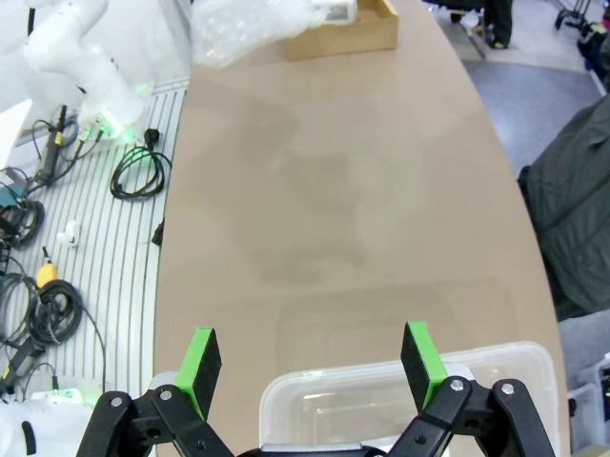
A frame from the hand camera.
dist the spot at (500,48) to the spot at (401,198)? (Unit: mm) 2299
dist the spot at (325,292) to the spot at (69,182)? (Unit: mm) 784
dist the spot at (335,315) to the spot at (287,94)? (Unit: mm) 427
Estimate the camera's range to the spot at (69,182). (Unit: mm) 796
